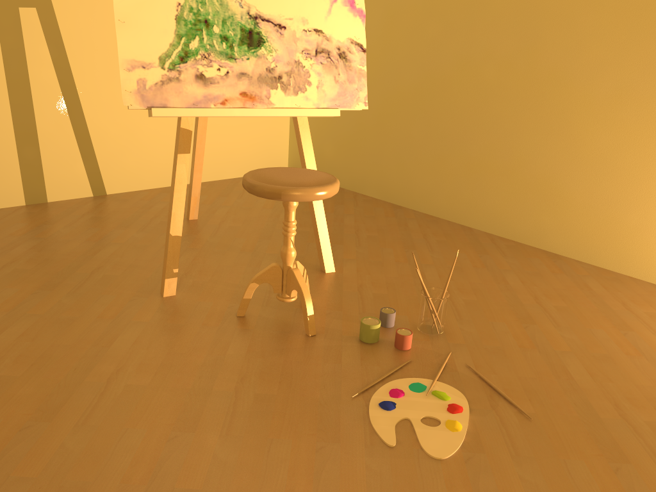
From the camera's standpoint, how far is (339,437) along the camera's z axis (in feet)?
5.07

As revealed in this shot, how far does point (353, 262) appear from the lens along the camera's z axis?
9.14 ft

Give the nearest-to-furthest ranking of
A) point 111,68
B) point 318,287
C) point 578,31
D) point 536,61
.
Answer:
point 318,287 → point 578,31 → point 536,61 → point 111,68

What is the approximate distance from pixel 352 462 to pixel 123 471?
0.56 m

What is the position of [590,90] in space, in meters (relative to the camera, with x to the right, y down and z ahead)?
(1.30, -0.77, 2.82)

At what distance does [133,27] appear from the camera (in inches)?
80.8

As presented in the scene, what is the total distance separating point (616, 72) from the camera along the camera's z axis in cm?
272

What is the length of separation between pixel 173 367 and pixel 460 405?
35.6 inches

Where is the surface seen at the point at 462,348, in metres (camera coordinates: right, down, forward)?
(0.48, 0.37, 2.05)

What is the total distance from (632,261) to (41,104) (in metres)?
3.30

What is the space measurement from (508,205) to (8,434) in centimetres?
269

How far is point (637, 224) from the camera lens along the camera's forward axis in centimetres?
278

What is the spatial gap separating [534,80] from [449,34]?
617 millimetres

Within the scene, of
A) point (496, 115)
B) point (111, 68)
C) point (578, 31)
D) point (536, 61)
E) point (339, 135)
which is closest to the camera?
point (578, 31)

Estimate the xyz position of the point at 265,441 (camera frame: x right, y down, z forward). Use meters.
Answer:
(-0.17, 0.52, 1.51)

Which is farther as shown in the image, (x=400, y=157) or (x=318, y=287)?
(x=400, y=157)

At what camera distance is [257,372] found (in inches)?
71.6

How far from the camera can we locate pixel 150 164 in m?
3.82

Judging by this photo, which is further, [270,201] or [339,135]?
[339,135]

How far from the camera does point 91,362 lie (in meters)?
1.81

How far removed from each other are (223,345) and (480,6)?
2393 mm

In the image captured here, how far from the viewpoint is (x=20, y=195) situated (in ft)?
10.9
